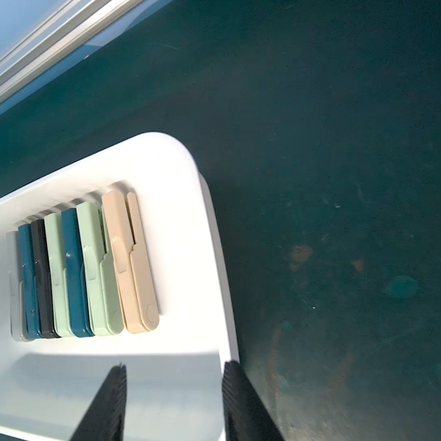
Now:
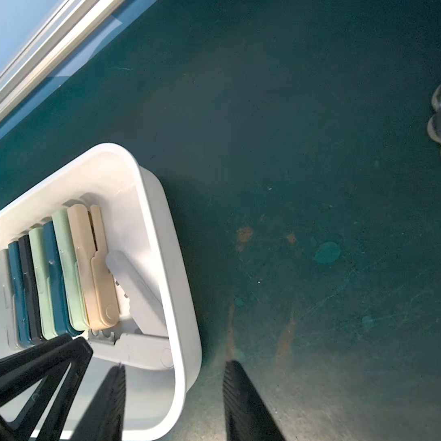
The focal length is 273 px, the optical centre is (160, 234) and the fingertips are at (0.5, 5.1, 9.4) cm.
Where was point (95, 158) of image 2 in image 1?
[139, 146]
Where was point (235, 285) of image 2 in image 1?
[284, 307]
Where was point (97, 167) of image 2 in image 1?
[139, 156]
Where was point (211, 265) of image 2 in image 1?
[259, 280]
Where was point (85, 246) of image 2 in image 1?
[123, 238]
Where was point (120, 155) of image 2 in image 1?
[171, 147]
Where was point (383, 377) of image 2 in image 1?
out of view
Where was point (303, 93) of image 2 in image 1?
[390, 103]
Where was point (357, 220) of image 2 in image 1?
out of view
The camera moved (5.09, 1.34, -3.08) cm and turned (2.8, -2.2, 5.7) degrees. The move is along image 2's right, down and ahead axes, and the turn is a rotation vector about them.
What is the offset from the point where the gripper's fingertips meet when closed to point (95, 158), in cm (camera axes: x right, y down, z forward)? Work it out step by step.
Same point in image 1: (139, 146)
Lens distortion: small
With the camera's turn undone = (139, 146) rotated by (-2.8, 2.2, -5.7) degrees = (142, 163)
Disparity in x = 142 − 95 = 47 px
Pixels from centre = 142 − 160 = -18 px
Depth = (focal length × move right − pixels from centre × move ahead) ÷ disparity = (273 × 5.09 − (-18) × (-3.08)) ÷ 47 = (1389.57 − 55.44) ÷ 47 = 1334.13 ÷ 47 = 28.4 cm
Right of the camera ≈ -6.8 cm
Down from the camera ≈ -7.4 cm
Offset = (right, down, depth) − fingertips = (-6.8, -7.4, 28.4) − (0.5, 5.1, 9.4) = (-7.3, -12.5, 19.0) cm
Is that point where the fingertips would close? no
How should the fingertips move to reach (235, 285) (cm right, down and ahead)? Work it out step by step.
Same point in image 1: (284, 307)
Lens distortion: small
With the camera's turn undone = (284, 307) rotated by (-2.8, 2.2, -5.7) degrees = (306, 309)
Disparity in x = 306 − 235 = 71 px
Pixels from centre = 306 − 160 = 146 px
Depth = (focal length × move right − pixels from centre × move ahead) ÷ disparity = (273 × 5.09 − 146 × (-3.08)) ÷ 71 = (1389.57 − (-449.68)) ÷ 71 = 1839.25 ÷ 71 = 25.9 cm
Right of the camera ≈ 7.1 cm
Down from the camera ≈ 4.5 cm
Offset = (right, down, depth) − fingertips = (7.1, 4.5, 25.9) − (0.5, 5.1, 9.4) = (6.6, -0.6, 16.5) cm
Is that point where the fingertips would close? no
